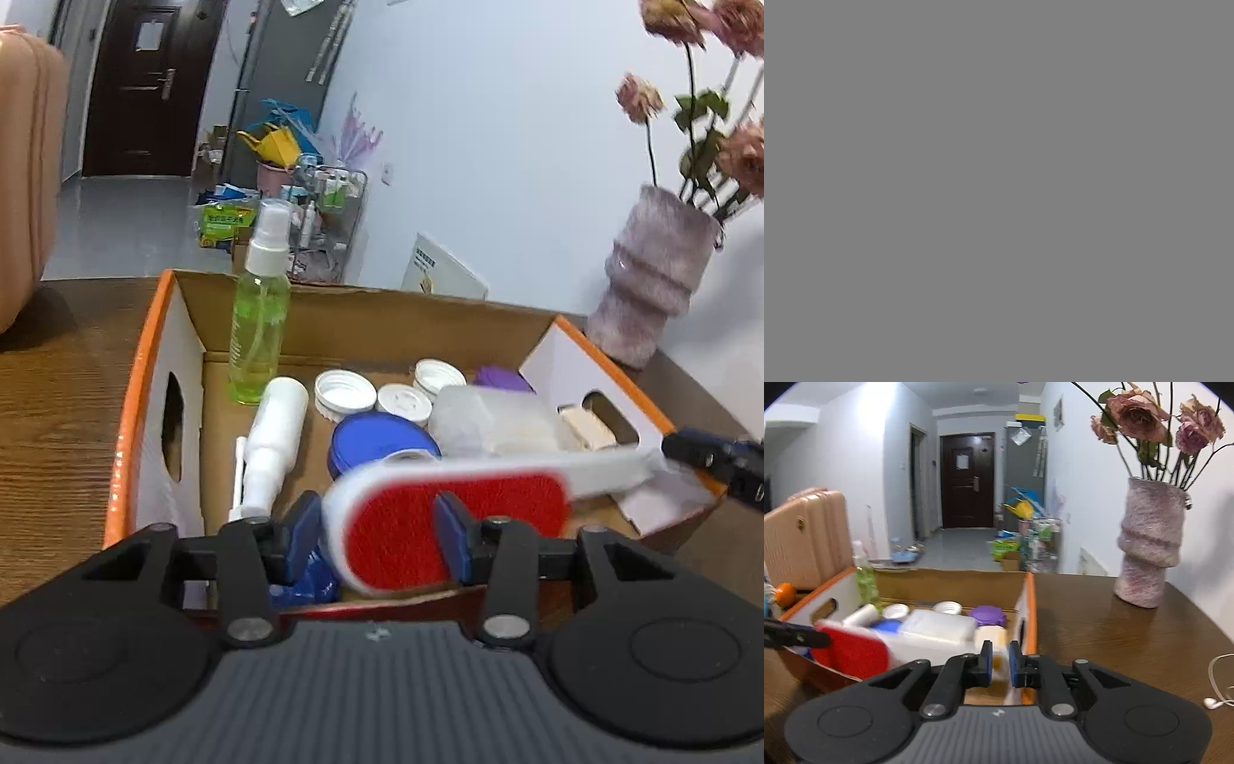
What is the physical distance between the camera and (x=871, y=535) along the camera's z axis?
244.0 cm

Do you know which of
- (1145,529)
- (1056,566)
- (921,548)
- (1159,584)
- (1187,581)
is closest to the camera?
(1145,529)

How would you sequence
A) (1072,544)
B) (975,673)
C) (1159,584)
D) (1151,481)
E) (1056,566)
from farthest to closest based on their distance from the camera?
(1056,566) → (1072,544) → (1159,584) → (1151,481) → (975,673)

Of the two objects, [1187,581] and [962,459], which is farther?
[962,459]

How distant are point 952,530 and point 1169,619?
4.605 meters

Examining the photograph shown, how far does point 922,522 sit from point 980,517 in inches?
53.16

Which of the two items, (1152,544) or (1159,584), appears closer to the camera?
(1152,544)

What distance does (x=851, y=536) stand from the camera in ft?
7.987

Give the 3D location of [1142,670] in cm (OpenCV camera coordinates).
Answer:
(18.4, 10.1, 22.7)

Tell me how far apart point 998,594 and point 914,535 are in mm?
3745

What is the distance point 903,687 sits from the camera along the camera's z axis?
0.070 metres

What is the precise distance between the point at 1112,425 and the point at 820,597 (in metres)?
0.533

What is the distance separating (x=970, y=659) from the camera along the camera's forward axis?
0.105 m

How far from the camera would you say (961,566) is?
8.738ft

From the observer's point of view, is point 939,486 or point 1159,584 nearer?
point 1159,584

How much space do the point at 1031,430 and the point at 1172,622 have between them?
113.44 inches

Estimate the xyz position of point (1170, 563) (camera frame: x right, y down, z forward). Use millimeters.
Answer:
(308, -54, 303)

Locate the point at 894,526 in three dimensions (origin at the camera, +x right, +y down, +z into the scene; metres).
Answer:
(-1.431, -0.915, 2.633)

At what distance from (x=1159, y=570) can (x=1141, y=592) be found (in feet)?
0.192

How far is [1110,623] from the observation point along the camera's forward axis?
1.070 feet

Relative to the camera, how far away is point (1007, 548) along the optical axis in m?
2.669

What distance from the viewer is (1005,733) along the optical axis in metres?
0.050

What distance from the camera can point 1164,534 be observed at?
0.931 ft
